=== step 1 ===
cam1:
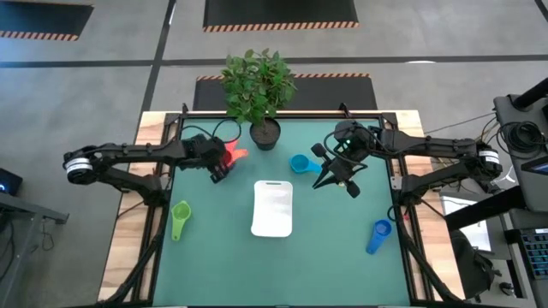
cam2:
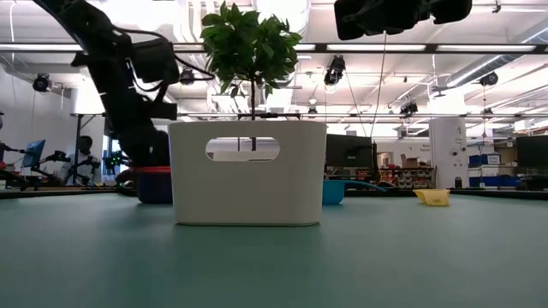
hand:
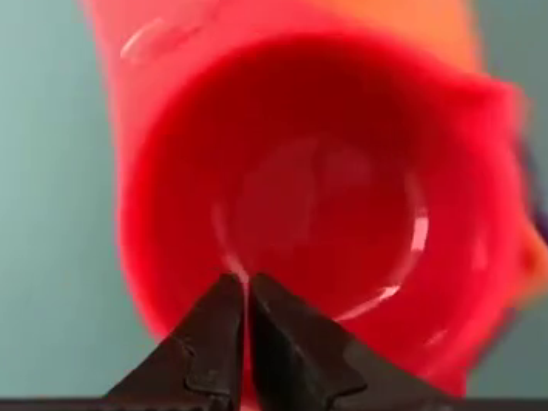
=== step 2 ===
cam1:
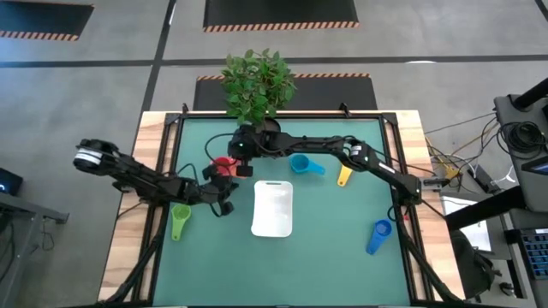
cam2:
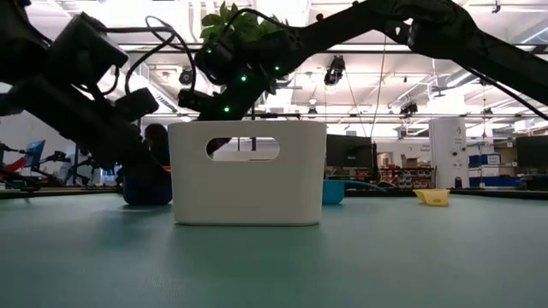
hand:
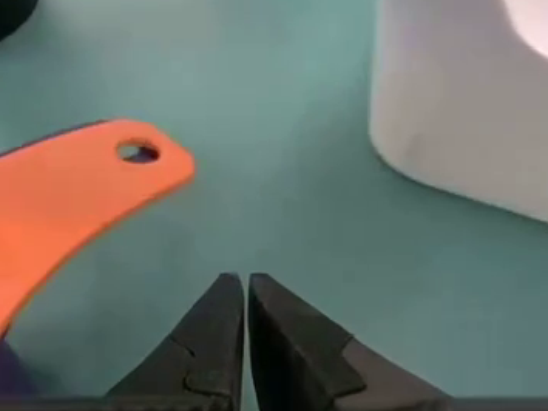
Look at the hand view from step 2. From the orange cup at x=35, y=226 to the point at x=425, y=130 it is 106 millimetres.
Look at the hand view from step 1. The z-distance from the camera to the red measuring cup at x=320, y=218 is 130 millimetres.
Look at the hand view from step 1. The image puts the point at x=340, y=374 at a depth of 65 millimetres.
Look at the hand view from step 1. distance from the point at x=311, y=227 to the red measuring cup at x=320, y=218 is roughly 3 millimetres
